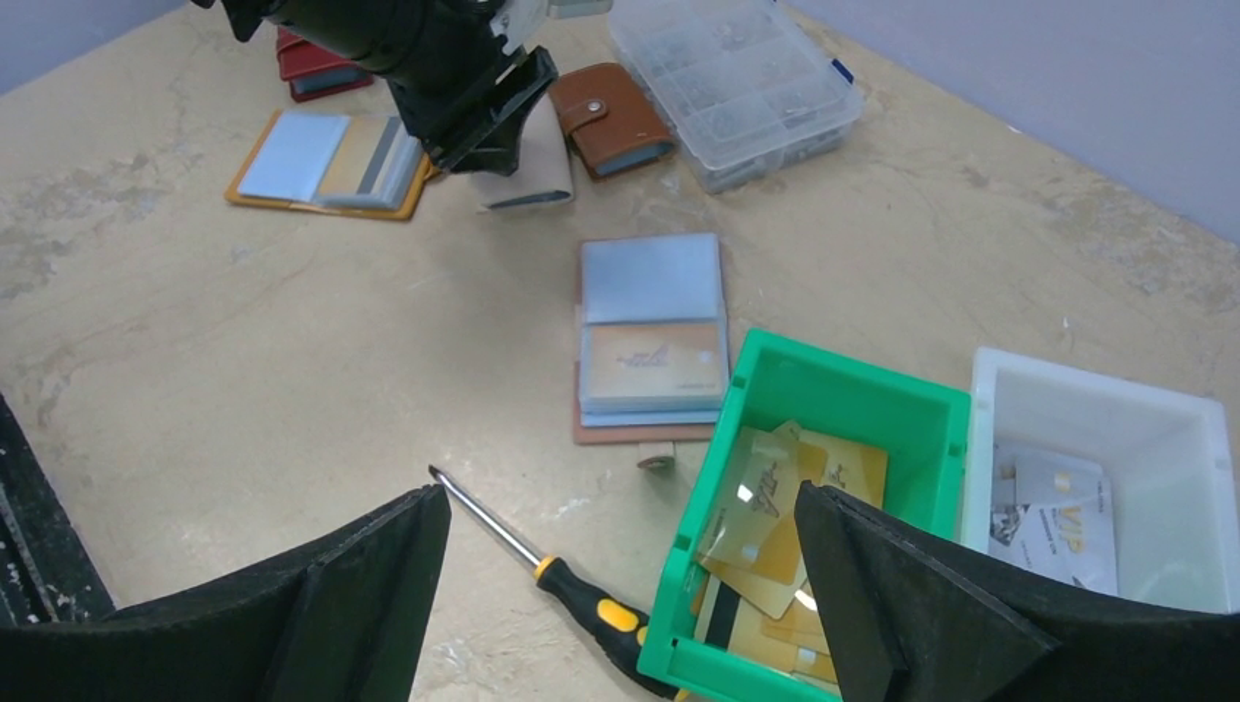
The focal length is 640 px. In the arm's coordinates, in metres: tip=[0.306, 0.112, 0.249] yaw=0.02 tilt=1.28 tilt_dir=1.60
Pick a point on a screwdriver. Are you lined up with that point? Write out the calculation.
Screwdriver: pixel (613, 622)
Spot straight below the gripper: (644, 594)
Error right in the picture ≈ -0.016 m
Error up in the picture ≈ -0.017 m
Picture right, in the arm's axes = (cos(yaw), sin(yaw)) = (cos(0.02), sin(0.02)) = (1.000, 0.020)
Picture up, in the arm's axes = (-sin(yaw), cos(yaw)) = (-0.020, 1.000)
Move = error right × picture right + error up × picture up = -0.016 × (1.000, 0.020) + (-0.017) × (-0.020, 1.000) = (-0.016, -0.017) m
New position = tip + move = (0.306, 0.112) + (-0.016, -0.017) = (0.290, 0.095) m
Distance to move = √((-0.016)² + (-0.017)²) = 0.023 m
Lined up (within 0.02 m)? 0.023 ≥ 0.02, so no
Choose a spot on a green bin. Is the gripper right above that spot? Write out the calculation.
Green bin: pixel (854, 401)
Spot straight below the gripper: (644, 594)
Error right in the picture ≈ 0.118 m
Error up in the picture ≈ 0.095 m
Picture right, in the arm's axes = (cos(yaw), sin(yaw)) = (cos(0.02), sin(0.02)) = (1.000, 0.020)
Picture up, in the arm's axes = (-sin(yaw), cos(yaw)) = (-0.020, 1.000)
Move = error right × picture right + error up × picture up = 0.118 × (1.000, 0.020) + 0.095 × (-0.020, 1.000) = (0.116, 0.097) m
New position = tip + move = (0.306, 0.112) + (0.116, 0.097) = (0.422, 0.209) m
Distance to move = √(0.116² + 0.097²) = 0.151 m
Lined up (within 0.02 m)? 0.151 ≥ 0.02, so no
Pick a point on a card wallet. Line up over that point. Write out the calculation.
Card wallet: pixel (613, 127)
Spot straight below the gripper: (644, 594)
Error right in the picture ≈ -0.021 m
Error up in the picture ≈ 0.345 m
Picture right, in the arm's axes = (cos(yaw), sin(yaw)) = (cos(0.02), sin(0.02)) = (1.000, 0.020)
Picture up, in the arm's axes = (-sin(yaw), cos(yaw)) = (-0.020, 1.000)
Move = error right × picture right + error up × picture up = -0.021 × (1.000, 0.020) + 0.345 × (-0.020, 1.000) = (-0.028, 0.345) m
New position = tip + move = (0.306, 0.112) + (-0.028, 0.345) = (0.278, 0.457) m
Distance to move = √((-0.028)² + 0.345²) = 0.346 m
Already lined up (within 0.02 m)? 0.346 ≥ 0.02, so no
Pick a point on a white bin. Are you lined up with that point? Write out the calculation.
White bin: pixel (1147, 430)
Spot straight below the gripper: (644, 594)
Error right in the picture ≈ 0.271 m
Error up in the picture ≈ 0.075 m
Picture right, in the arm's axes = (cos(yaw), sin(yaw)) = (cos(0.02), sin(0.02)) = (1.000, 0.020)
Picture up, in the arm's axes = (-sin(yaw), cos(yaw)) = (-0.020, 1.000)
Move = error right × picture right + error up × picture up = 0.271 × (1.000, 0.020) + 0.075 × (-0.020, 1.000) = (0.270, 0.080) m
New position = tip + move = (0.306, 0.112) + (0.270, 0.080) = (0.576, 0.192) m
Distance to move = √(0.270² + 0.080²) = 0.282 m
Lined up (within 0.02 m)? 0.282 ≥ 0.02, so no
